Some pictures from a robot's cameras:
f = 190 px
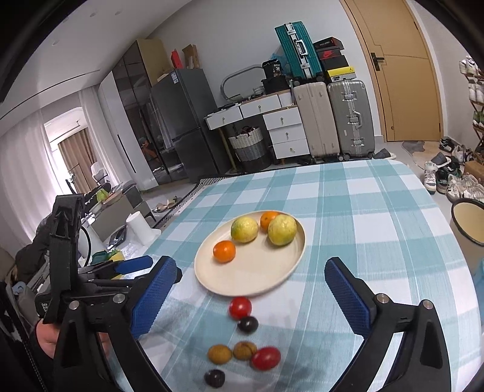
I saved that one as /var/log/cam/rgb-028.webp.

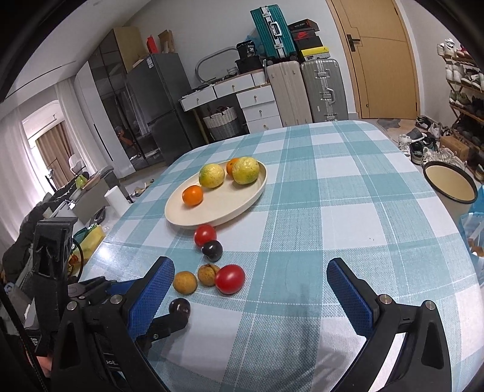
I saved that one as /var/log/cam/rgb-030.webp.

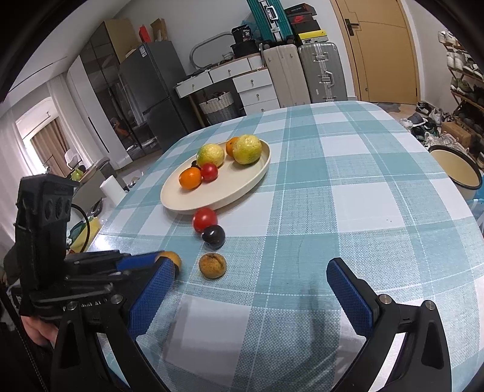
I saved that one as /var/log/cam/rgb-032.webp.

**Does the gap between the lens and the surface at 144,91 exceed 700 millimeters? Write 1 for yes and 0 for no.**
1

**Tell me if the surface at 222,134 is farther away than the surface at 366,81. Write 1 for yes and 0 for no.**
0

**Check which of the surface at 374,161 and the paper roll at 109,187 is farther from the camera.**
The paper roll at 109,187 is the farther one.

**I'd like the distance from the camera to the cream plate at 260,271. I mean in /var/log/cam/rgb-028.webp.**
It's 277 millimeters away.

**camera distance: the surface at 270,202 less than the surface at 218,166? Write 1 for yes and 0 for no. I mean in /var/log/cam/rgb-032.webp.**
1

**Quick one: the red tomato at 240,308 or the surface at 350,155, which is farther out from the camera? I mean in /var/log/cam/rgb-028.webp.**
The surface at 350,155 is further away.

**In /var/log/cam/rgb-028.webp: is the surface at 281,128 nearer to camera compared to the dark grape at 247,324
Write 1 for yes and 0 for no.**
0

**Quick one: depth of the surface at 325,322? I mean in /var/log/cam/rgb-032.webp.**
Its depth is about 113 millimeters.

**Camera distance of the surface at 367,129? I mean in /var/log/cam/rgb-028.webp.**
1260 millimeters from the camera.

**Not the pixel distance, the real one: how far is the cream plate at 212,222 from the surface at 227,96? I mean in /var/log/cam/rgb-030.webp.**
Best guess: 2102 millimeters.

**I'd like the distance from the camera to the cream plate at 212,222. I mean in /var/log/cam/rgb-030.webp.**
I'd say 243 millimeters.

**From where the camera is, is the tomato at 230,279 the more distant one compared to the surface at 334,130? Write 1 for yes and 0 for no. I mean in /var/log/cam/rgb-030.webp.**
0

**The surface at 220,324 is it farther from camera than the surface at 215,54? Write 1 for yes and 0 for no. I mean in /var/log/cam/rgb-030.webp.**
0

